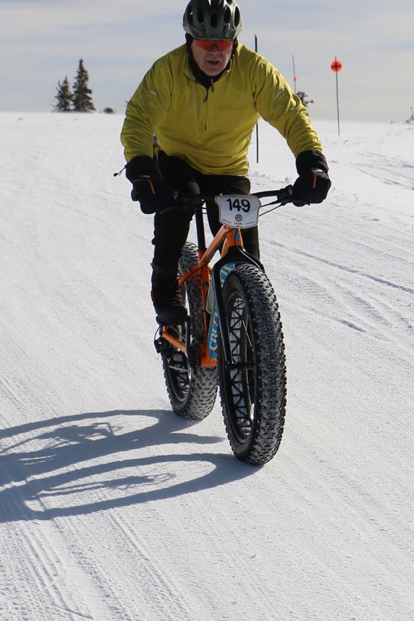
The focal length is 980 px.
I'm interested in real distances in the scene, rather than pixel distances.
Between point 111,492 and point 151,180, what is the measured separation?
1.43 meters

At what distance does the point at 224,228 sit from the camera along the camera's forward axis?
491 centimetres

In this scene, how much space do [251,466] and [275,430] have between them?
243 mm

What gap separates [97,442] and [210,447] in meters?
0.57

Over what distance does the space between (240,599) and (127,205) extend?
879cm

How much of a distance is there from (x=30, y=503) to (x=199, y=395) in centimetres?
133

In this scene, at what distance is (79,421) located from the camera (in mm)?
5268

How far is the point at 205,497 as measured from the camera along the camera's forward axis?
4261 mm

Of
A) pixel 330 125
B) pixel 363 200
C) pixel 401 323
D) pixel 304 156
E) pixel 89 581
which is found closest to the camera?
pixel 89 581

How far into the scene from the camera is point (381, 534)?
12.4 ft

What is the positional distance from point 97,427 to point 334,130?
24.0m

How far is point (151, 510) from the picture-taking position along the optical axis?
13.5 ft

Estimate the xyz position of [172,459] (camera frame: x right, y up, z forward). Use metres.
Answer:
(-0.16, -0.72, 4.78)

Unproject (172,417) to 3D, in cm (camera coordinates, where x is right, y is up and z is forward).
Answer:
(-18, -59, 544)

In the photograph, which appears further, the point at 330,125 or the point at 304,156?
the point at 330,125

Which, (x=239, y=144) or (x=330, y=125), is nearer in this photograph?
(x=239, y=144)

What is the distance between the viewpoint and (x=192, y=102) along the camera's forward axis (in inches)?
196

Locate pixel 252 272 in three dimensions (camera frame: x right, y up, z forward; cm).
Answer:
(22, 18, 464)

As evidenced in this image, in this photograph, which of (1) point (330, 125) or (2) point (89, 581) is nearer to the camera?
(2) point (89, 581)

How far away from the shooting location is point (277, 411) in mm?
4464

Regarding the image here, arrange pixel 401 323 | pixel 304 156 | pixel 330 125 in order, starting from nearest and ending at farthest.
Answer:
pixel 304 156 → pixel 401 323 → pixel 330 125

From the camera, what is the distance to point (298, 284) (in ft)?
26.1

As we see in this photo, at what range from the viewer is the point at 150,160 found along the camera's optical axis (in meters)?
4.67
